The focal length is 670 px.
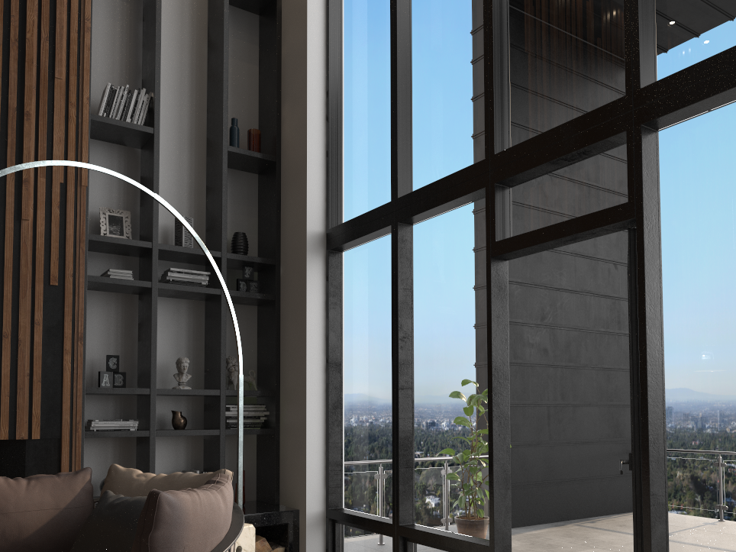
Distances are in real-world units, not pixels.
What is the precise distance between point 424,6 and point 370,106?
2.40 ft

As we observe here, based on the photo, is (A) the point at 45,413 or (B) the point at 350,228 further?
(B) the point at 350,228

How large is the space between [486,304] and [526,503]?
385 centimetres

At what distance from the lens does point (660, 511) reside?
2647 millimetres

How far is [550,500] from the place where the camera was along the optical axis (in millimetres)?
6782

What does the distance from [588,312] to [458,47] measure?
14.0ft

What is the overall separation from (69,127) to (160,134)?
0.94m

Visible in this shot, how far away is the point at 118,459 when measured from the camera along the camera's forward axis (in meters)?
4.65

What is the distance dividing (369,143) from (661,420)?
2.91m

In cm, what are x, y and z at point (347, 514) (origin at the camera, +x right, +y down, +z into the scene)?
(-14, 164, 442)

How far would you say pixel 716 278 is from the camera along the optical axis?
2.66 metres

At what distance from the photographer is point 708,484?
254 centimetres

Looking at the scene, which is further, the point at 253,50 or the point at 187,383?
the point at 253,50

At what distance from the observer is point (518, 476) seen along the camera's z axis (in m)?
6.58

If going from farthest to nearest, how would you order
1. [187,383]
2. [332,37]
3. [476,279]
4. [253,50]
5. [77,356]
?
[253,50], [332,37], [187,383], [77,356], [476,279]

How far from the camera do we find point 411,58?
460 centimetres

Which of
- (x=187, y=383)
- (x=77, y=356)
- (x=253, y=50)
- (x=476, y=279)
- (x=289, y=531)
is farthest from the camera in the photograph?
(x=253, y=50)

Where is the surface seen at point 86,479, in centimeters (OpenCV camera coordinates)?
(-141, 101, 322)

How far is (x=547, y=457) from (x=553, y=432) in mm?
287

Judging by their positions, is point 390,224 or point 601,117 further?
point 390,224

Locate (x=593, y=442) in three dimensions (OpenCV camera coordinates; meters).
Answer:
(2.53, 1.85, 7.29)

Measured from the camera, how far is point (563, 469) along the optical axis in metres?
6.96

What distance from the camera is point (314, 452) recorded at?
4692mm
